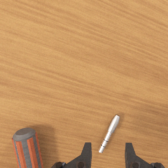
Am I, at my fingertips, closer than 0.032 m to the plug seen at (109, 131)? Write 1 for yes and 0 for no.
0

